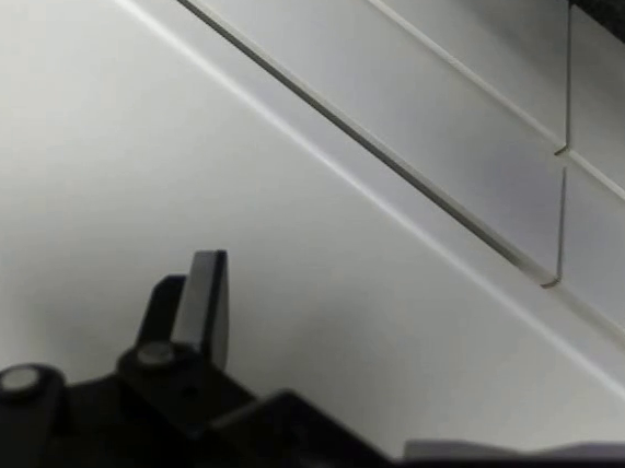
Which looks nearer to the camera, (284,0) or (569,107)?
(284,0)

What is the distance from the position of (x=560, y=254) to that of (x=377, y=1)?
236 mm

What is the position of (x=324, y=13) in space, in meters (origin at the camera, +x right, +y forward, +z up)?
(0.007, 0.494, 0.138)

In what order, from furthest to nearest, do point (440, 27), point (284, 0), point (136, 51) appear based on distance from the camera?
point (440, 27) > point (284, 0) > point (136, 51)

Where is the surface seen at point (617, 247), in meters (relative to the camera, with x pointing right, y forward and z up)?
(0.186, 0.496, -0.008)

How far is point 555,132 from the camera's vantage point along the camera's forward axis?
0.593 meters

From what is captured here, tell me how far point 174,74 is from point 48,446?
284 mm

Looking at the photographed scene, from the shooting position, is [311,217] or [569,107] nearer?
[311,217]

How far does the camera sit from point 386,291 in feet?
1.239

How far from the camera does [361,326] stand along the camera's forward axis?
389mm

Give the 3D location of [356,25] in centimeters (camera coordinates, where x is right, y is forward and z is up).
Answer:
(2.8, 50.9, 13.4)

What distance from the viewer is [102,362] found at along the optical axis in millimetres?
454

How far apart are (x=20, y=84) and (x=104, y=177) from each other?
63 millimetres

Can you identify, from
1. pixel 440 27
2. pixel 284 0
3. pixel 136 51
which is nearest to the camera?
pixel 136 51

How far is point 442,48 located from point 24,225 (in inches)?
12.62

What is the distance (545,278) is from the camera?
1.360 ft

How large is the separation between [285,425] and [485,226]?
324 millimetres

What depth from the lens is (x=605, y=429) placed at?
1.245ft

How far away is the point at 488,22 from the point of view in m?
0.713

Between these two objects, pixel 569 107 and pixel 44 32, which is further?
pixel 569 107

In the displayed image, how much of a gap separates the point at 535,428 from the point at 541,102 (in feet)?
1.041

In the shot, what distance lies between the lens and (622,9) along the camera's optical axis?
1.092m

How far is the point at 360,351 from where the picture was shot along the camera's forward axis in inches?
15.55
